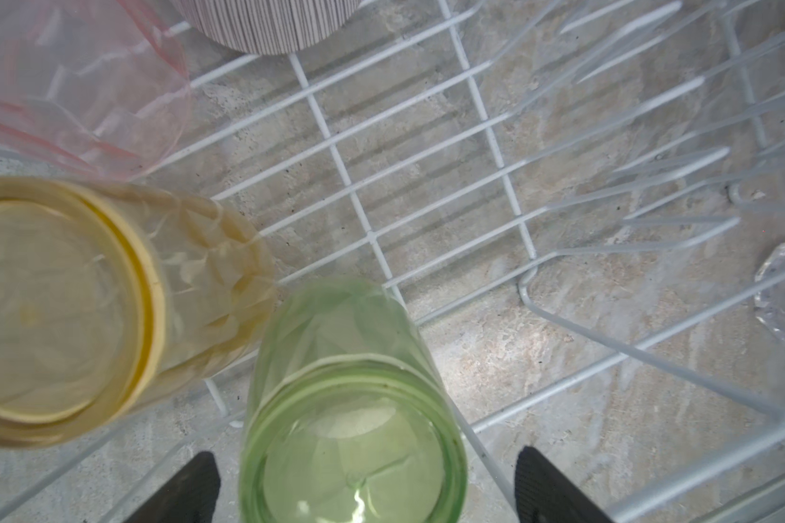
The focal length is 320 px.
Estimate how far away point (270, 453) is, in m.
0.082
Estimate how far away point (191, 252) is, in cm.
9.9
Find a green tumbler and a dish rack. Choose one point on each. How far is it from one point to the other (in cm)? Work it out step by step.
Green tumbler: at (354, 474), depth: about 8.6 cm
Dish rack: at (502, 239), depth: about 20.0 cm
Gap in the image plane: about 11.7 cm
Depth gap = 20.0 - 8.6 = 11.4 cm
Straight-line distance = sqrt(gap in the image plane^2 + depth gap^2) = sqrt(11.7^2 + 11.4^2) = 16.3 cm
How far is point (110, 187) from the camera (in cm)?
9.0
